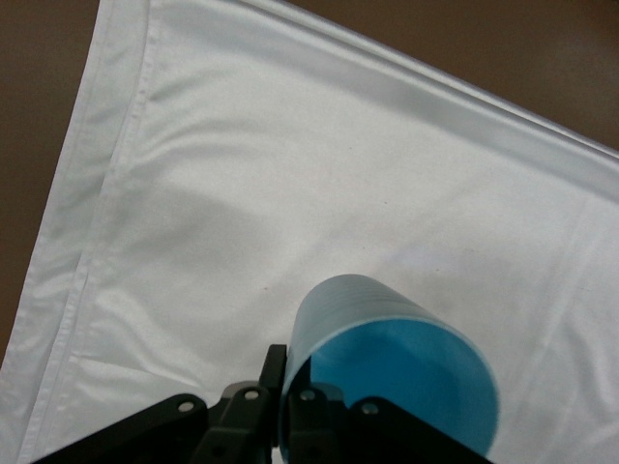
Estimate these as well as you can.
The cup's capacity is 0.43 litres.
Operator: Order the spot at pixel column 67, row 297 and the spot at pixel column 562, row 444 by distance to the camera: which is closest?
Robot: the spot at pixel column 67, row 297
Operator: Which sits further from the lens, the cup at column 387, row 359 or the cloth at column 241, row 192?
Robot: the cloth
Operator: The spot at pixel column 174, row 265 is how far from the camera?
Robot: roughly 354 mm
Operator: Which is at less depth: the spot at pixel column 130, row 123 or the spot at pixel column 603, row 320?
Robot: the spot at pixel column 130, row 123
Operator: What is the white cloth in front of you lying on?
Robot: A brown surface
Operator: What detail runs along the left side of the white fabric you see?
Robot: A stitched hem
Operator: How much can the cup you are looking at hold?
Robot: The cup can hold 0.43 litres.
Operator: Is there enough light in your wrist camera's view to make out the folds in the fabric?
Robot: Yes, enough light
